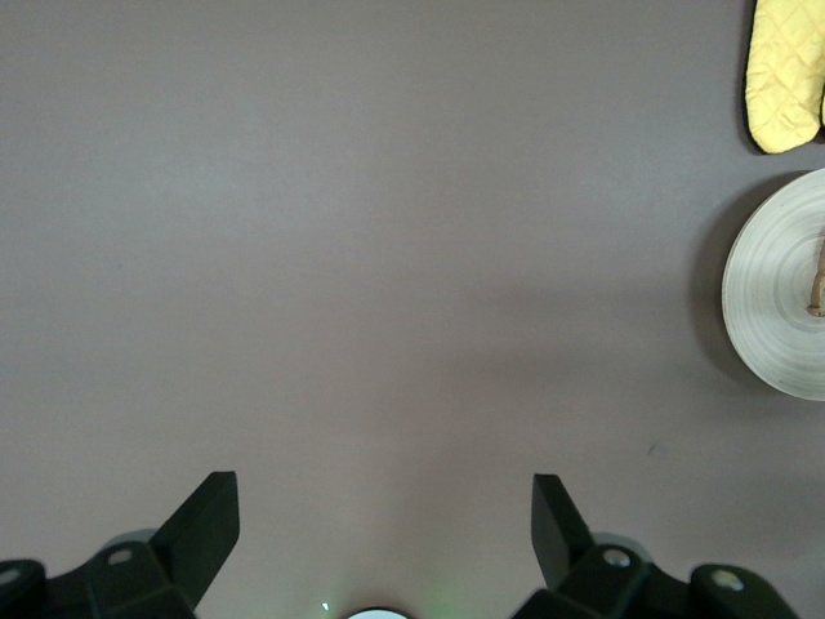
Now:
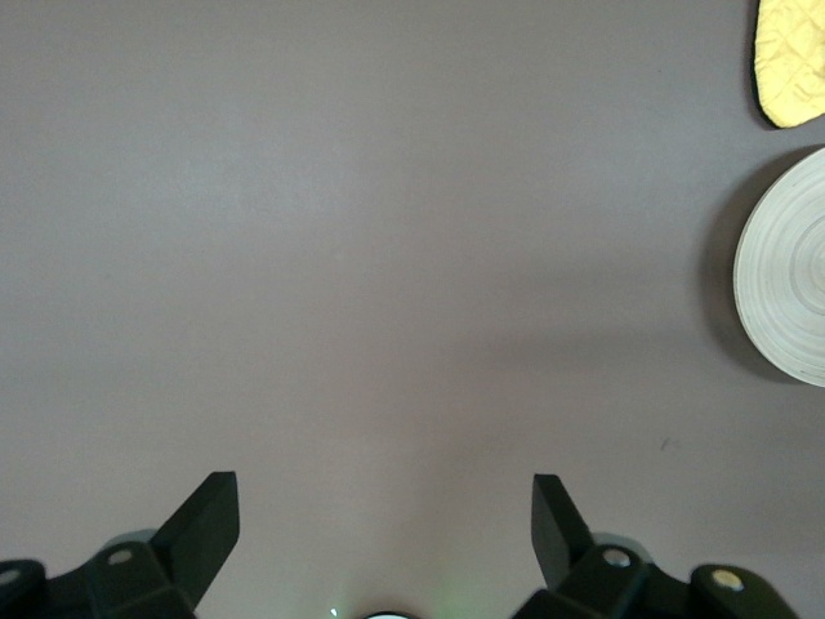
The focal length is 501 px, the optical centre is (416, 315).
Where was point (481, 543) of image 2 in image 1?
[473, 542]
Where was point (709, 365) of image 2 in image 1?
[696, 374]
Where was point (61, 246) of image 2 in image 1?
[73, 236]
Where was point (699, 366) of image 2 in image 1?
[687, 375]
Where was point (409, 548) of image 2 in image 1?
[403, 545]
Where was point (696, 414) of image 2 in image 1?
[683, 421]
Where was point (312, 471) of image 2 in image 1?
[311, 466]
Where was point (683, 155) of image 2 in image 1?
[678, 174]
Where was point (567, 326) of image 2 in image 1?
[564, 333]
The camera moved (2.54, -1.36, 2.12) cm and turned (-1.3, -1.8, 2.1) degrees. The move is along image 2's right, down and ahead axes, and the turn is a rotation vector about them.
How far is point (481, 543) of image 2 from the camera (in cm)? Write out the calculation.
Match in image 1: (473, 542)
Lens distortion: small
Corrected for the turn = (473, 542) rotated by (1.3, 1.8, -2.1) degrees = (496, 527)
Disparity in y = 527 - 543 = -16 px
Pixels from centre = 527 - 315 = 212 px
Depth = (focal length · move down - pixels from centre · move ahead) / disparity = (501 · (-1.36) - 212 · 2.12) / (-16) = (-681.36 - 449.44) / (-16) = -1130.8 / (-16) = 70.7 cm
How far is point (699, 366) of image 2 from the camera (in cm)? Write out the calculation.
Match in image 1: (687, 375)
Lens distortion: small
Corrected for the turn = (687, 375) rotated by (1.3, 1.8, -2.1) degrees = (709, 354)
Disparity in y = 354 - 366 = -12 px
Pixels from centre = 354 - 315 = 39 px
Depth = (focal length · move down - pixels from centre · move ahead) / disparity = (501 · (-1.36) - 39 · 2.12) / (-12) = (-681.36 - 82.68) / (-12) = -764.04 / (-12) = 63.7 cm
